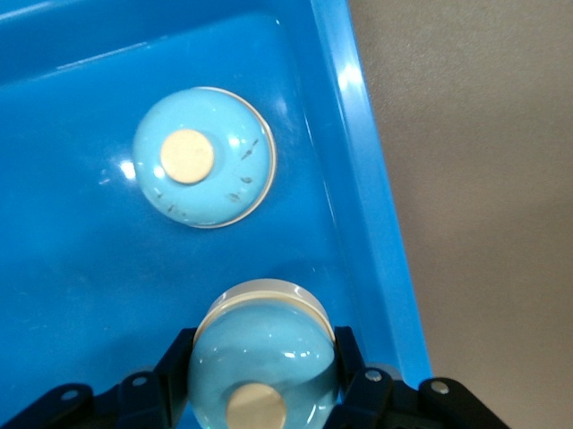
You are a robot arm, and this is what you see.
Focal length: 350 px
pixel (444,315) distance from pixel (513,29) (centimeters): 14.6
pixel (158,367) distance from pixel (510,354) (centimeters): 18.1
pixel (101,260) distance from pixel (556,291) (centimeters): 24.0
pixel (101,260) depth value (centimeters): 17.9
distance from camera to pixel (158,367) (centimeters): 12.2
